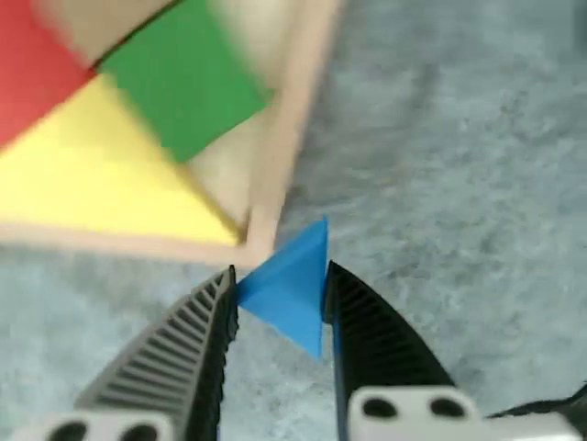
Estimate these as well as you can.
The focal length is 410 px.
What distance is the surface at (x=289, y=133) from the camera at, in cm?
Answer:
The surface at (x=289, y=133) lies at roughly 13 centimetres from the camera.
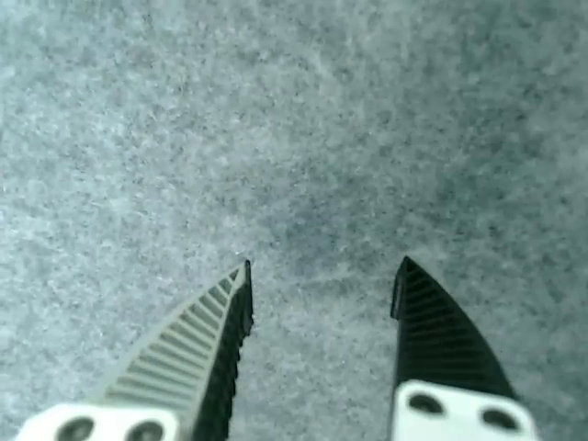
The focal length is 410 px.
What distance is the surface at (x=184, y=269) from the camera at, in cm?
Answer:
The surface at (x=184, y=269) lies at roughly 15 centimetres from the camera.
